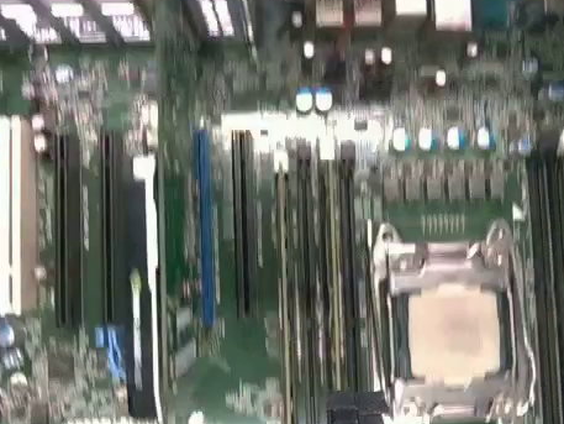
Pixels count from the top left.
Which is closest to the camera between the surface at (170, 182) and the surface at (539, 36)?
1) the surface at (539, 36)
2) the surface at (170, 182)

2

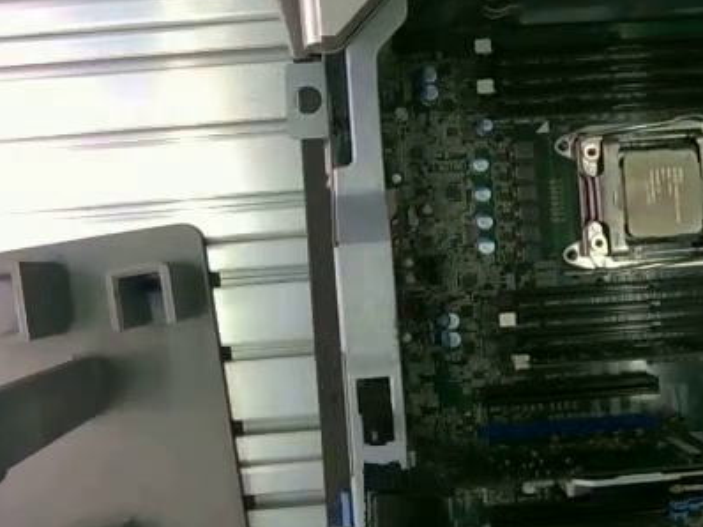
Which is closest to the camera between the surface at (106, 253) and the surface at (567, 462)?
1) the surface at (106, 253)
2) the surface at (567, 462)

2

